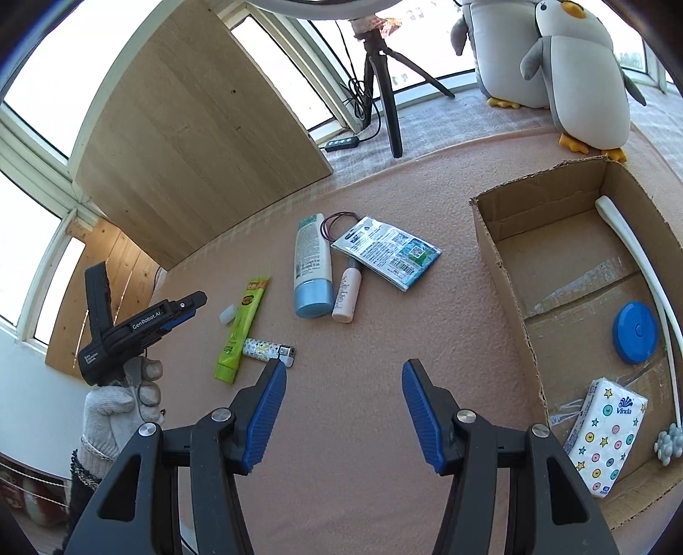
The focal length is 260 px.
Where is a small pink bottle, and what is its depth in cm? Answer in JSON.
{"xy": [349, 286], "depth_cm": 26.0}
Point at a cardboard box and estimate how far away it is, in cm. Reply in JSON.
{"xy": [563, 272], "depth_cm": 16.6}
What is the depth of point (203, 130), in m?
0.324
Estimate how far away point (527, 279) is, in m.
0.182
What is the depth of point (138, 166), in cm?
36.2
